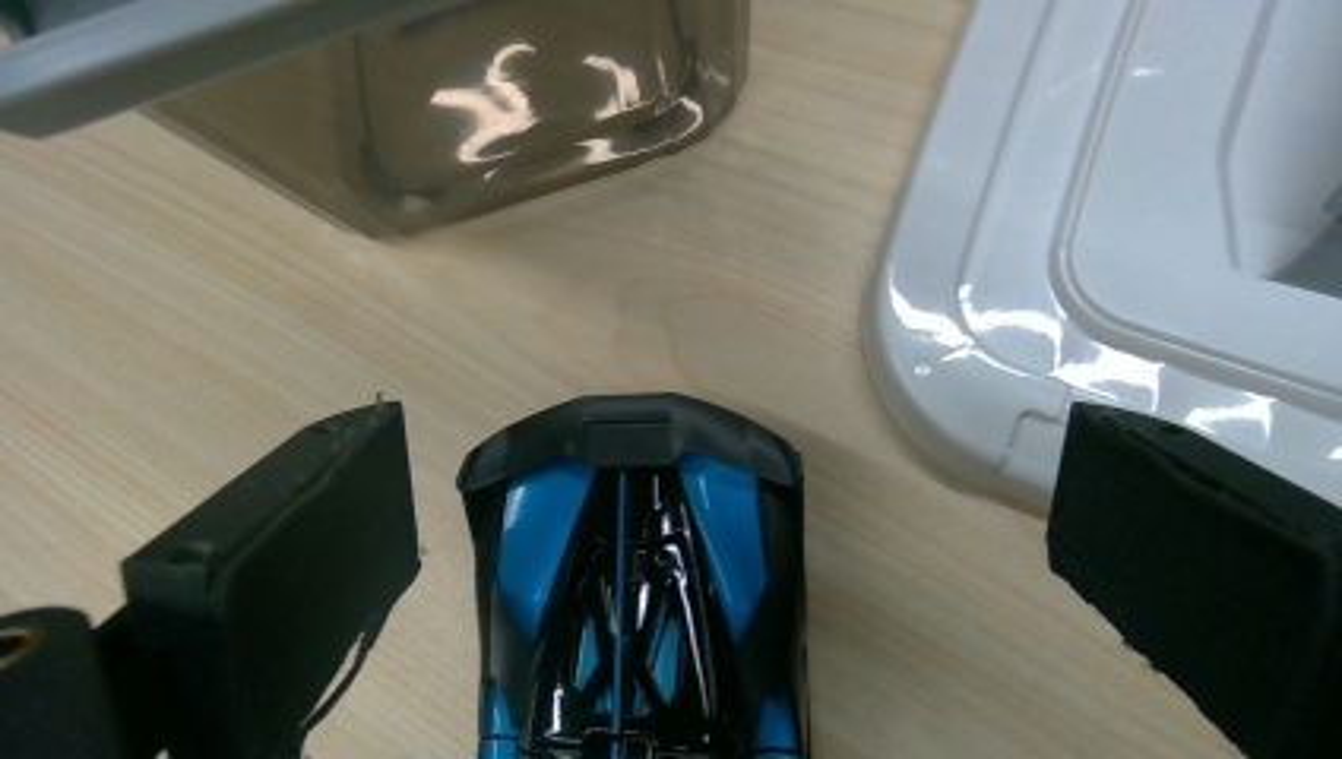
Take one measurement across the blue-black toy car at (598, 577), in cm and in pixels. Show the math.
Real size: about 6.2 cm
Edge pixels: (479, 577), (802, 577)
Apparent size = 802 - 479 = 323 px
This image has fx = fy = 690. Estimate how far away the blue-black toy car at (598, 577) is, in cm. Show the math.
Depth = focal length * real size / apparent size = 690 * 6.2 / 323 = 13.2 cm
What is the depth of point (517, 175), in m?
0.180
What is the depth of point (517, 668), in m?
0.130
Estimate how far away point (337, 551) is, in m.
0.072
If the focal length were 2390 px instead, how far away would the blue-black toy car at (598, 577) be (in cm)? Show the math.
Depth = focal length * real size / apparent size = 2390 * 6.2 / 323 = 45.9 cm
